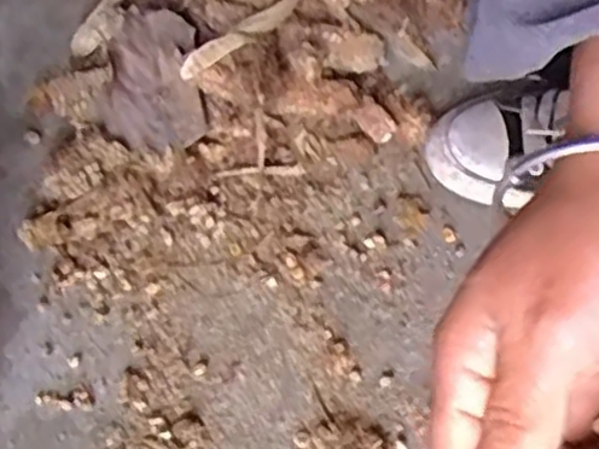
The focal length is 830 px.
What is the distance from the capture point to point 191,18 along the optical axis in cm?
64.2

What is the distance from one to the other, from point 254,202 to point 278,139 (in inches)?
2.05

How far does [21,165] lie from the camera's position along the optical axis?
63.0cm

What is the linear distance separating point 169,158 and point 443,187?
0.20 meters

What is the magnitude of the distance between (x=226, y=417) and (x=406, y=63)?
0.31m

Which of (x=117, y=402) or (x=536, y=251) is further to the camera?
(x=117, y=402)

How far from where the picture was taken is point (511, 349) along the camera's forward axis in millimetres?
208

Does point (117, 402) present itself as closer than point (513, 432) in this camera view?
No

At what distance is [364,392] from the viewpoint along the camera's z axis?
0.53m

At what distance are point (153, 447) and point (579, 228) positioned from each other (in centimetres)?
37.4

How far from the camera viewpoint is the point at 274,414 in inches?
20.87

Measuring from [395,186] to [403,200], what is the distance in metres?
0.01

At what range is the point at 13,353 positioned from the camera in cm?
55.5

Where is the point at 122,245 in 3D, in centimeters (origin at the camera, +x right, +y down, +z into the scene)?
(-12.5, 1.5, 59.0)

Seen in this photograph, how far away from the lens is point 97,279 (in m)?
0.58

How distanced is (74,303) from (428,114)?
11.32 inches

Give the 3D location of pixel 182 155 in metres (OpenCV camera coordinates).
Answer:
(-0.083, -0.050, 0.598)

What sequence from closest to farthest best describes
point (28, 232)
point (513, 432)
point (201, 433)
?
point (513, 432) < point (201, 433) < point (28, 232)

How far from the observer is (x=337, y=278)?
1.874ft

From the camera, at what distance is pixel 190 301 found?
572 millimetres

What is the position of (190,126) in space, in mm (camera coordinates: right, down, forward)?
(-77, -70, 592)

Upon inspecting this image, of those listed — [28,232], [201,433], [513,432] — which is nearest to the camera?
[513,432]

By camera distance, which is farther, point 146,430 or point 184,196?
point 184,196
